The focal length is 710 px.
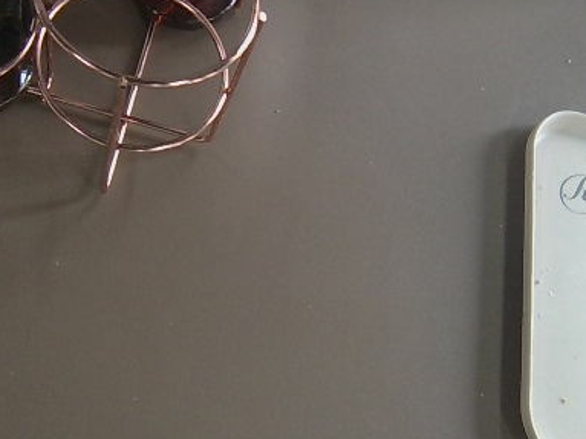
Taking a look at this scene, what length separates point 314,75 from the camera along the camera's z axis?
16.50 inches

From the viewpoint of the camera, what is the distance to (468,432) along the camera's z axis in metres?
0.379

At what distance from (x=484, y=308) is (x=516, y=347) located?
0.028 m

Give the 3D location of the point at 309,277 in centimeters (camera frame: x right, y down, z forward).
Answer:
(0.9, 3.1, 37.9)

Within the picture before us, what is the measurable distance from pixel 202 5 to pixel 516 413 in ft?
0.906

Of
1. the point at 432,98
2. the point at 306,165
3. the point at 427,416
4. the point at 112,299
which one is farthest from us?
the point at 432,98

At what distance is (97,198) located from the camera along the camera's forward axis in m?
0.356

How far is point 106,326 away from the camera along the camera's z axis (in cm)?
33.8

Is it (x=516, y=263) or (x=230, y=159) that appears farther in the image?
(x=516, y=263)

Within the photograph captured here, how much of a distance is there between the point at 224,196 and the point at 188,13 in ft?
0.329

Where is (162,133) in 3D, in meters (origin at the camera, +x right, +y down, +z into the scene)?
(-0.069, -0.046, 0.378)

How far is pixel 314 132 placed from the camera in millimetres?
407

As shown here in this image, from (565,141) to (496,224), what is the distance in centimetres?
8.0

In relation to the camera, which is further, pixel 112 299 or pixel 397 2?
pixel 397 2

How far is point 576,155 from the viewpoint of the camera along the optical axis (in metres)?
0.459

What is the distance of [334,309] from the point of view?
37.7 centimetres

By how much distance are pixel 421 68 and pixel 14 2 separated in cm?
24.9

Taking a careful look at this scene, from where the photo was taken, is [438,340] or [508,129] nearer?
[438,340]

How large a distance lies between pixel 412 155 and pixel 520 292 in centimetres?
10.2

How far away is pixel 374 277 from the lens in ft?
1.280

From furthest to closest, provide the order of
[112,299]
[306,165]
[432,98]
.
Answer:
[432,98] > [306,165] > [112,299]

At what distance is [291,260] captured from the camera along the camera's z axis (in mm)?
378

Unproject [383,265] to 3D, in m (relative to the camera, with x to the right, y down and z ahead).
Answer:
(0.050, 0.025, 0.395)
